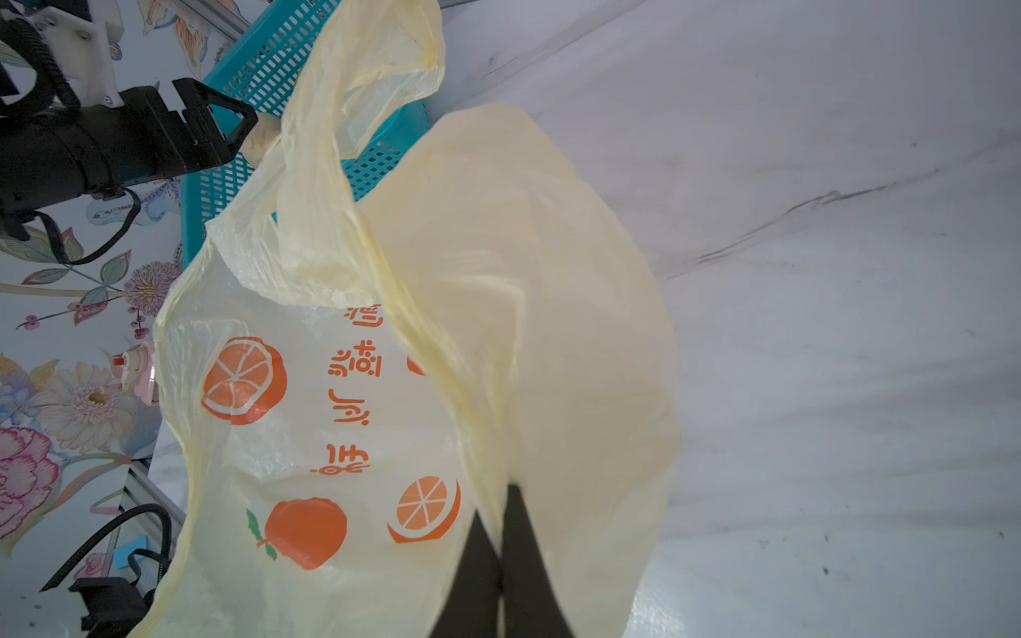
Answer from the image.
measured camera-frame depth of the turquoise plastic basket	47 cm.
